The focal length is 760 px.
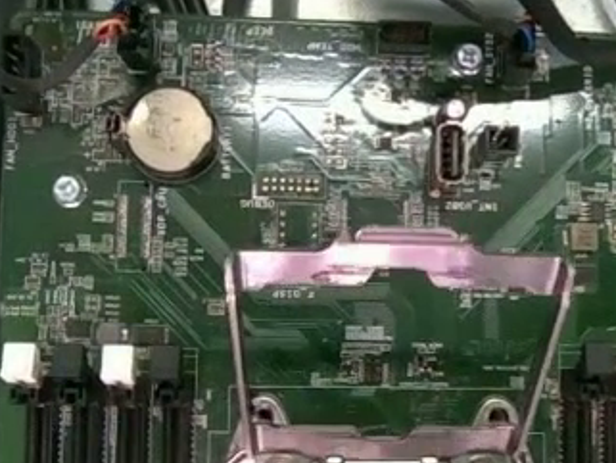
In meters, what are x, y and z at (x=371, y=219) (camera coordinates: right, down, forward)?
(0.016, -0.003, 0.187)

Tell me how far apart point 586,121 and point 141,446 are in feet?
0.440

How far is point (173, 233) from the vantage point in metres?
0.187

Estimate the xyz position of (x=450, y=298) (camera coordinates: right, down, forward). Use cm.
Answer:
(3.5, 1.6, 18.3)

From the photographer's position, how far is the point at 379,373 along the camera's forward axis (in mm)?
181

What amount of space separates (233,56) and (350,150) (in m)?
0.037

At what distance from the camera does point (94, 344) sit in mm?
183

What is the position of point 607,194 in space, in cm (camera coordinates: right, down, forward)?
(7.5, -0.9, 18.6)

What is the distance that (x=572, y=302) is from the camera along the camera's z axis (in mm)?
182

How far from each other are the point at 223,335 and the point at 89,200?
0.045 meters

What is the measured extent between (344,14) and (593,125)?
7.2 cm

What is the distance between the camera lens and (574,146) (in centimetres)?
18.8

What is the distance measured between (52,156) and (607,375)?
5.50 inches

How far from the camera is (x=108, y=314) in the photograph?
185 millimetres

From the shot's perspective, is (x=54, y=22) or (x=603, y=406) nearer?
(x=603, y=406)

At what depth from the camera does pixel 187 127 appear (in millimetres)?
185

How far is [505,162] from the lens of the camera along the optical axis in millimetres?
188

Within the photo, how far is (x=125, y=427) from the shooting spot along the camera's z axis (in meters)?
0.177

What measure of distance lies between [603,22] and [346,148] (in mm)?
82
